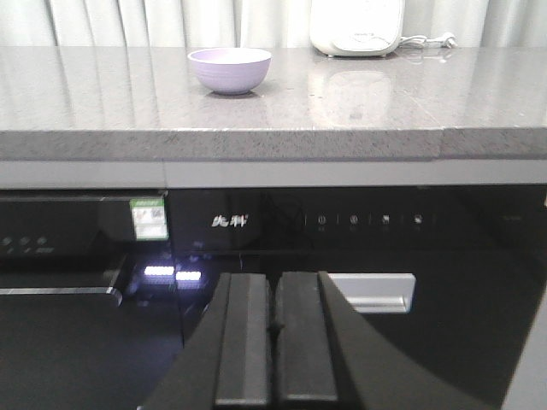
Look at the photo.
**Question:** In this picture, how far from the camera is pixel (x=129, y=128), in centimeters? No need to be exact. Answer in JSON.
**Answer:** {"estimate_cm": 55}

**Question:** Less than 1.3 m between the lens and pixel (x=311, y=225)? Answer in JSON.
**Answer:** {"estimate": true}

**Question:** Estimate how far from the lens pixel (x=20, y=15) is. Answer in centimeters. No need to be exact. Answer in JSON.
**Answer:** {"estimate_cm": 109}

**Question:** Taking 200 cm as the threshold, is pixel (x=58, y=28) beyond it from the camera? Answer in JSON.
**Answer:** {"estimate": false}

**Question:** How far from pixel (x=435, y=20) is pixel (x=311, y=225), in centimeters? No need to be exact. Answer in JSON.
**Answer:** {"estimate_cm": 78}

